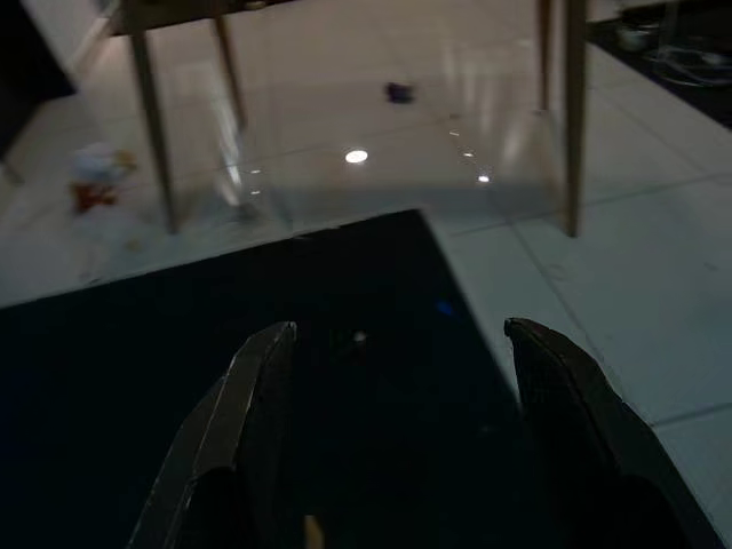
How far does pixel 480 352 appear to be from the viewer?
87.3cm

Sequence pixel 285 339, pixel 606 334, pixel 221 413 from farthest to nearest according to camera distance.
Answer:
pixel 606 334, pixel 285 339, pixel 221 413

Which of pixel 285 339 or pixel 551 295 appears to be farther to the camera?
pixel 551 295

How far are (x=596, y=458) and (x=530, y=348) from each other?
0.029 m

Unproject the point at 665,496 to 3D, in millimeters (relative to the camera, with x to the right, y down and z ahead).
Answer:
(40, 31, 63)

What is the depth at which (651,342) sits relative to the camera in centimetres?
84.8

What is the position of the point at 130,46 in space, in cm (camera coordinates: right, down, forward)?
(-48.2, -45.6, 95.8)

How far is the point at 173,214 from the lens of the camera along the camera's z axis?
122.7 centimetres

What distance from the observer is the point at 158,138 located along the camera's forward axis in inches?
43.07

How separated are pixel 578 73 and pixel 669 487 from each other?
0.954 meters

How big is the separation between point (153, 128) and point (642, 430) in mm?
1183

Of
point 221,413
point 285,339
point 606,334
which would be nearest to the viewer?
point 221,413

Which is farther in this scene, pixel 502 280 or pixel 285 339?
pixel 502 280

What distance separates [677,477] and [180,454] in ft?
0.238

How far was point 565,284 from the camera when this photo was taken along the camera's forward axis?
95.7cm

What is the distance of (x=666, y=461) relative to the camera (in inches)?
2.69

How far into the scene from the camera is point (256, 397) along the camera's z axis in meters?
0.080

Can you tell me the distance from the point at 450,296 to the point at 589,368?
0.895 metres

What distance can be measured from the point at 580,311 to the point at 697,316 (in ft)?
0.676

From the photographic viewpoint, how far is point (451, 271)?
1.017 meters

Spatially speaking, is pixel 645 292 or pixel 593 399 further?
pixel 645 292

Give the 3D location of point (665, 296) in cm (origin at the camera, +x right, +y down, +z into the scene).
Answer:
(58.6, 5.6, 90.9)

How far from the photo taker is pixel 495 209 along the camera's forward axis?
3.754 ft
